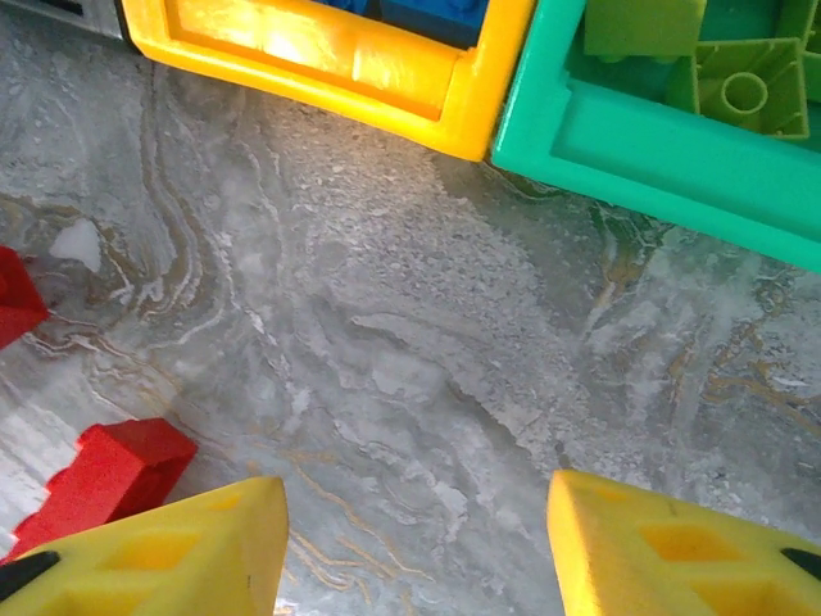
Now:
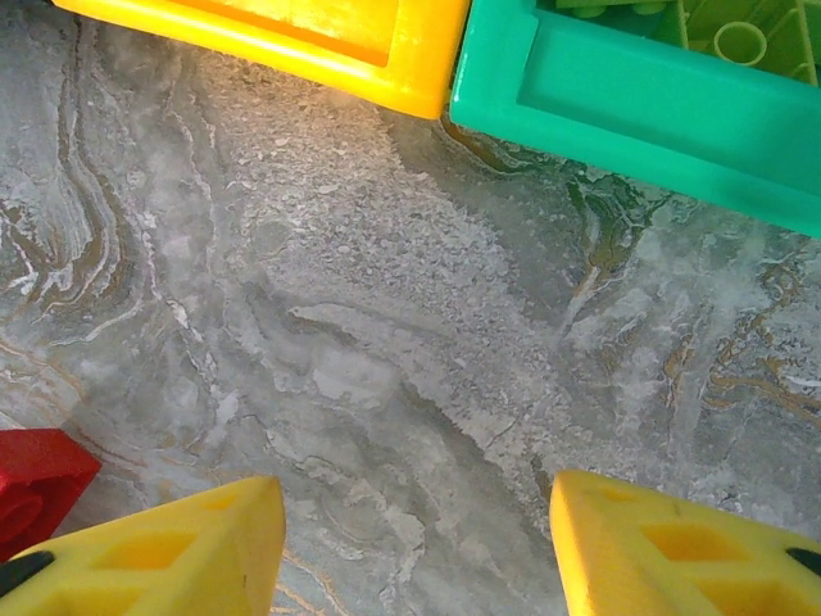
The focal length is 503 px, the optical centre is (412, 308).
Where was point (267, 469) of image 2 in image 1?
[336, 451]
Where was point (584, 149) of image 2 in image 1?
[606, 192]
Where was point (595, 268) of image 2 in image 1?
[612, 283]
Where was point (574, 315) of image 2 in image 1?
[593, 323]
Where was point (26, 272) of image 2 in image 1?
[123, 285]
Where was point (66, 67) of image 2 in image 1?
[143, 99]
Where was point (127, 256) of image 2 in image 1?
[208, 271]
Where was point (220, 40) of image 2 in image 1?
[291, 91]
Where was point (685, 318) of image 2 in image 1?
[688, 327]
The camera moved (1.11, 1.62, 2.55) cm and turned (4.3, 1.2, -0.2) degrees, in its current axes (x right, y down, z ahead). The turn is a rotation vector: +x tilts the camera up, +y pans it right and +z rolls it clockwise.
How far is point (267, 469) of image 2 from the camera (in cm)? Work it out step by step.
Match in image 1: (336, 451)
Lens distortion: small
With the camera's turn undone = (336, 451) rotated by (-4.3, -1.2, 0.2) degrees = (323, 493)
Disparity in x = 323 - 267 = 56 px
Pixels from centre = 323 - 412 = -89 px
Depth = (focal length * move right - pixels from centre * move ahead) / disparity = (503 * 1.11 - (-89) * 2.55) / 56 = (558.33 - (-226.95)) / 56 = 785.28 / 56 = 14.0 cm
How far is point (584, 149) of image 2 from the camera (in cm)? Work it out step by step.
Match in image 1: (606, 192)
Lens distortion: small
With the camera's turn undone = (606, 192) rotated by (-4.3, -1.2, 0.2) degrees = (592, 233)
Disparity in y = 233 - 149 = 84 px
Pixels from centre = 233 - 308 = -75 px
Depth = (focal length * move down - pixels from centre * move ahead) / disparity = (503 * 1.62 - (-75) * 2.55) / 84 = (814.86 - (-191.25)) / 84 = 1006.11 / 84 = 12.0 cm
